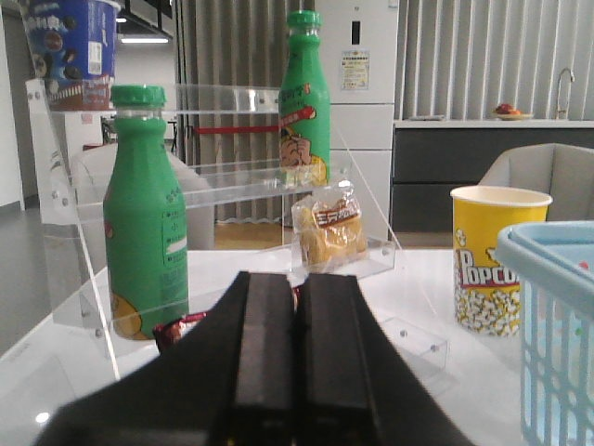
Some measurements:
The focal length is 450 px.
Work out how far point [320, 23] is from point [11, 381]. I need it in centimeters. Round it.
Approximately 54 centimeters

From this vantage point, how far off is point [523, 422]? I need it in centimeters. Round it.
Approximately 40 centimeters

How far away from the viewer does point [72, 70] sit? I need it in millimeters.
Approximately 447 millimeters

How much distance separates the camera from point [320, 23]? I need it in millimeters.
Approximately 554 millimeters

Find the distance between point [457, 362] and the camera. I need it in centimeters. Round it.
Approximately 53 centimeters

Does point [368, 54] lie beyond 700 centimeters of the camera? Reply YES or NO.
NO

